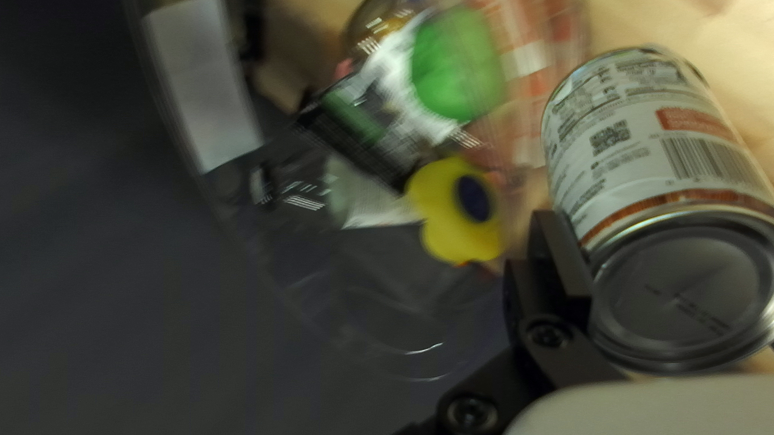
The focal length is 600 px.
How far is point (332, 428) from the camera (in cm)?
58.9
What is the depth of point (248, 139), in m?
0.490
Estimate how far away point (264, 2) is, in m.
0.630
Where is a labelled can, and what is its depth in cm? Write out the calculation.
Pixel: (669, 205)
Edge pixels: (576, 234), (768, 181)
Span in the image = √((768 - 576)² + (234 - 181)²) = 199 px
True span ≈ 4.3 cm
Depth = focal length · true span / span in the image = 600 · 4.3 / 199 = 13.0 cm
